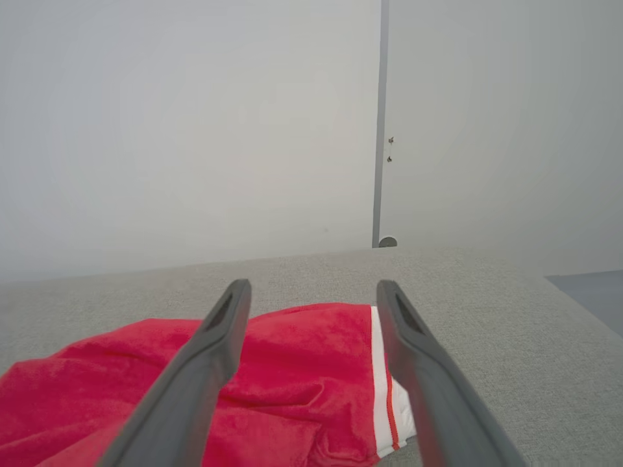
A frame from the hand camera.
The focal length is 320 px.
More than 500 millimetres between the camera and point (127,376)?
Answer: No.
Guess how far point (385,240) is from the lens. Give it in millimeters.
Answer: About 752 millimetres.
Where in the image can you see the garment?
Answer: (284,375)
